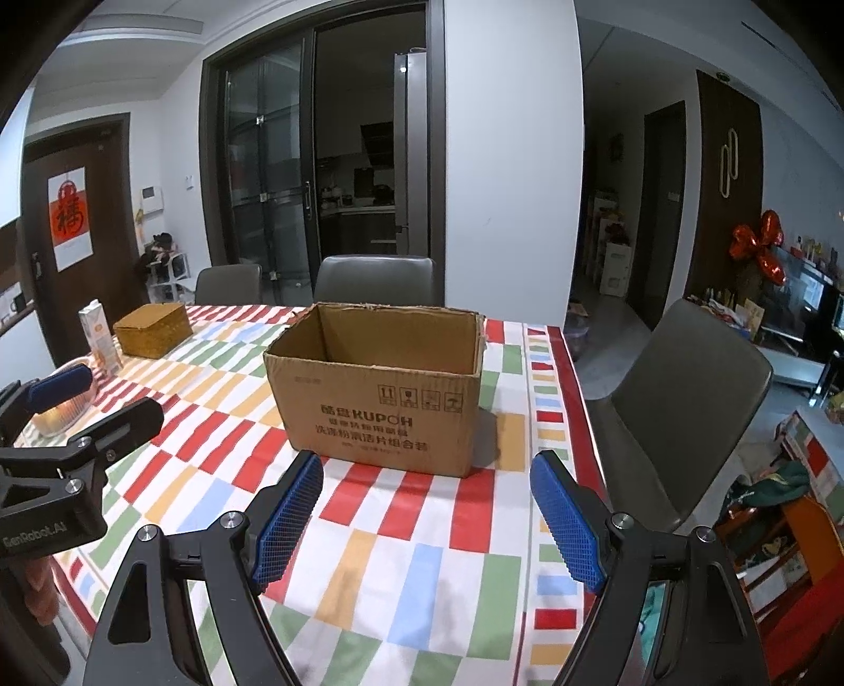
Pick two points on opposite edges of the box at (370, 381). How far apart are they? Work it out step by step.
Physical size ≈ 20.0 cm
Edge pixels: (362, 462), (379, 306)
Size in pixels = sqrt((379 - 362)^2 + (462 - 306)^2) = 157 px
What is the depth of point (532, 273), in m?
1.38
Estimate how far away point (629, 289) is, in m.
2.94
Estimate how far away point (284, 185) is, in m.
1.51
